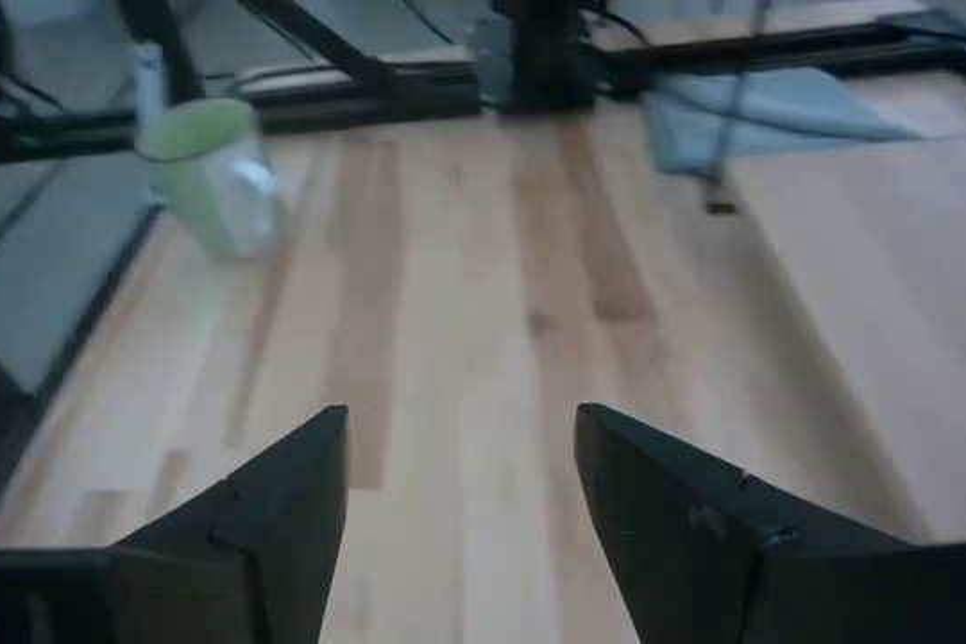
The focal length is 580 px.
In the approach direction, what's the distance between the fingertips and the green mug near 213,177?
31.2 centimeters.
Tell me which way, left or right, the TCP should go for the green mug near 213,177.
Left.
